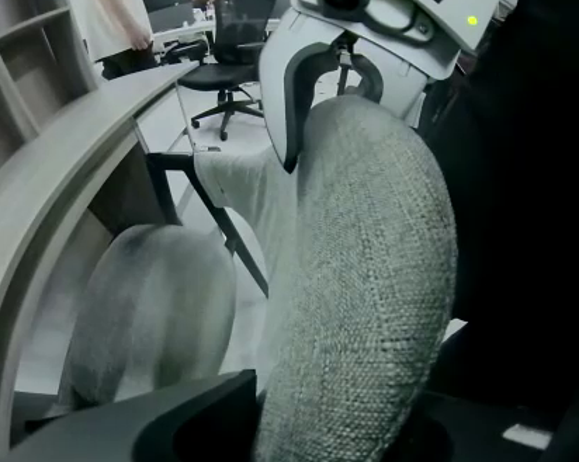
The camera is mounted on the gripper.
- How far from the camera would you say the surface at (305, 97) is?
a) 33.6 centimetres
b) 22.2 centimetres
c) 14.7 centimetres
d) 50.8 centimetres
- c
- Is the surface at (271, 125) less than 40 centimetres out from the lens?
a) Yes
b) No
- a
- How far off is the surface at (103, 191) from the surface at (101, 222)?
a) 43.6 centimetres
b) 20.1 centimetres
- b
